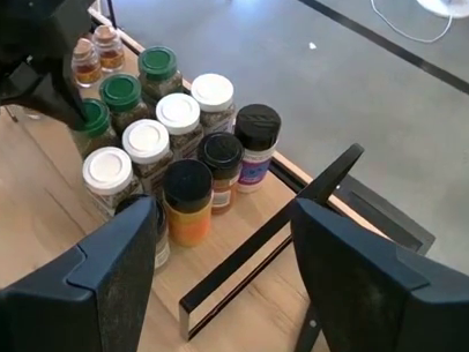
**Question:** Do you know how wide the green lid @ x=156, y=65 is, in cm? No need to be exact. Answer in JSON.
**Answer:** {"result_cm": 4}

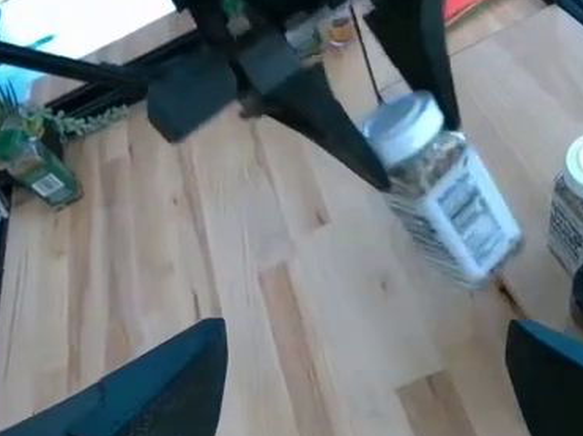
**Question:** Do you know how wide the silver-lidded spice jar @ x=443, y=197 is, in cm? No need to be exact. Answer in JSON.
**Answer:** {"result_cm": 5}

